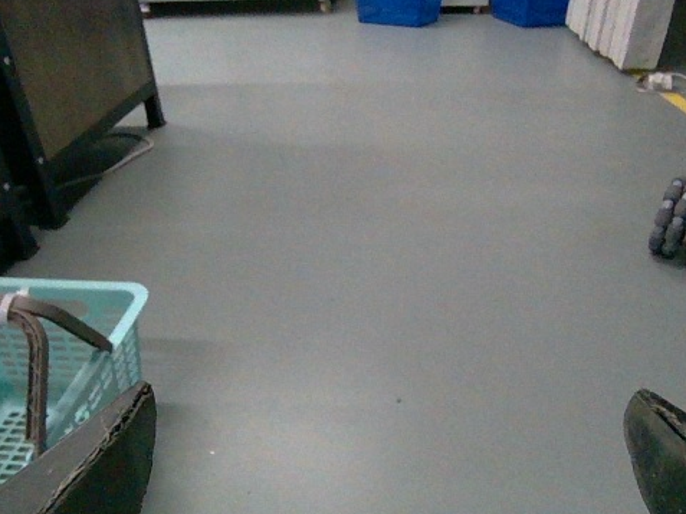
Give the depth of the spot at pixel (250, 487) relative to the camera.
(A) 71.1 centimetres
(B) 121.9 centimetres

(A) 71.1 centimetres

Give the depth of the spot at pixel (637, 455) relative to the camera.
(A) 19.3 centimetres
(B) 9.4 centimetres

(B) 9.4 centimetres

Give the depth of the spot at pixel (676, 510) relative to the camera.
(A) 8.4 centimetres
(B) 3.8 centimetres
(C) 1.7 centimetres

(A) 8.4 centimetres

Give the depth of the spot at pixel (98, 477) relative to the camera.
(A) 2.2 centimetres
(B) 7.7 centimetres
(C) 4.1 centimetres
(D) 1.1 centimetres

(B) 7.7 centimetres

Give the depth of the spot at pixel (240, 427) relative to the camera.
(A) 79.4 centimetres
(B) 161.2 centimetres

(A) 79.4 centimetres

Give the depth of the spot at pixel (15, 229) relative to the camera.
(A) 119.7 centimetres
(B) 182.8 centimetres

(A) 119.7 centimetres

